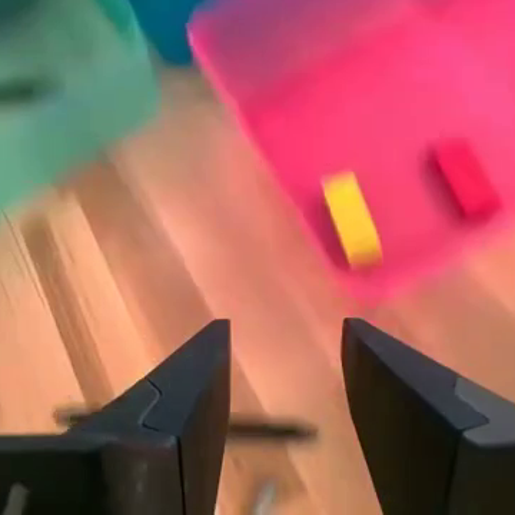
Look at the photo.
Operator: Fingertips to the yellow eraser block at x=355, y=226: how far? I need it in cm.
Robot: The yellow eraser block at x=355, y=226 is located 16.5 centimeters from the end effector's fingertips.
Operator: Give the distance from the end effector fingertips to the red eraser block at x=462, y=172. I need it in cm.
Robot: Measured from the fingertips, the red eraser block at x=462, y=172 is 20.0 centimeters away.
